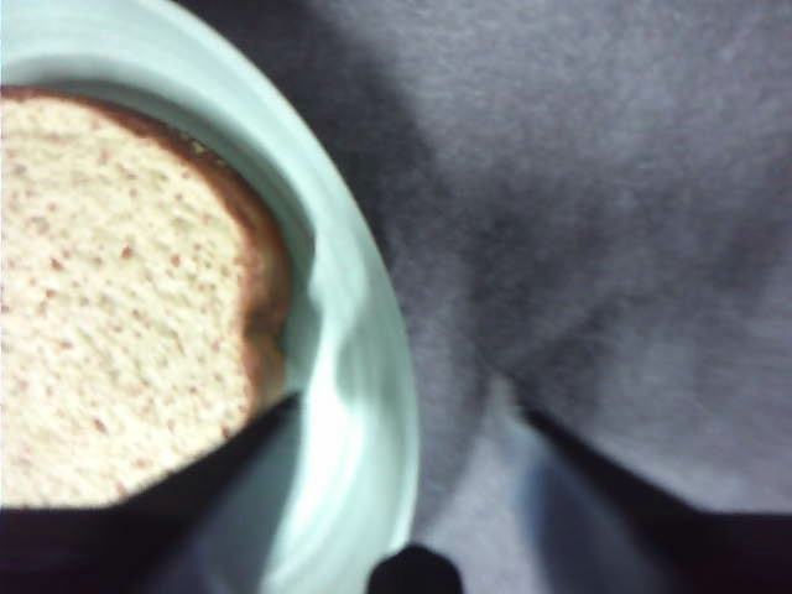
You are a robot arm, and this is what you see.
**Question:** Would the tool's pointing direction hit within 3 cm of the bread? Return a boolean.
**Answer:** False

**Question:** Move the jaws to point at the plate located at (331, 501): how far each way?
**Answer:** Centering the claw on the plate means moving it 1.9 cm left and 3.0 cm down.

**Question:** Compute the distance along the gripper's forward axis from the finger tips to the bread.
**Answer:** The fingertips would draw level with the bread after a forward move of 0.6 cm.

